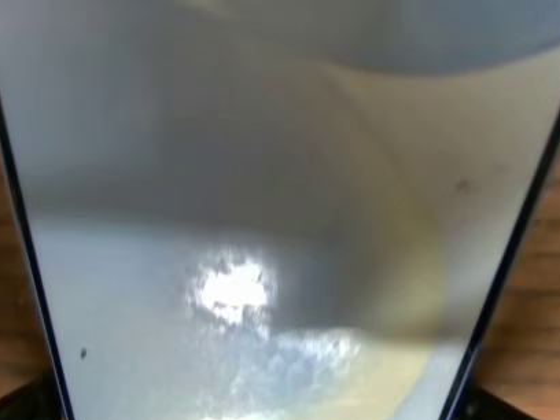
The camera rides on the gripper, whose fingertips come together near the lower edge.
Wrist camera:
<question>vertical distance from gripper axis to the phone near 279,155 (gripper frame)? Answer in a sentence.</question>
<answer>Nudge it 5.5 centimeters up.</answer>
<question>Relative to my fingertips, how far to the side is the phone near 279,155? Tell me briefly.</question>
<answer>0.3 centimeters to the right, more or less.</answer>
